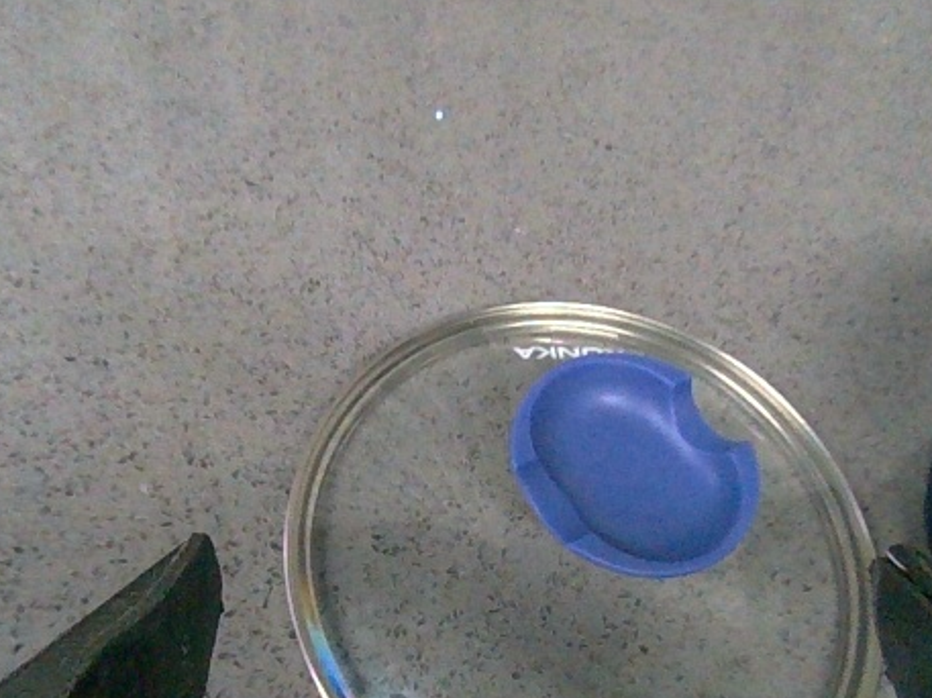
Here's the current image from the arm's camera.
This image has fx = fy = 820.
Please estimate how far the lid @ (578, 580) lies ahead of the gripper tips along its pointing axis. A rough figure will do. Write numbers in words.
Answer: Ten centimetres
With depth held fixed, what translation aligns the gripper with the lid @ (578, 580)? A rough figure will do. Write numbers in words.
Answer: Right by two centimetres; down by nine centimetres
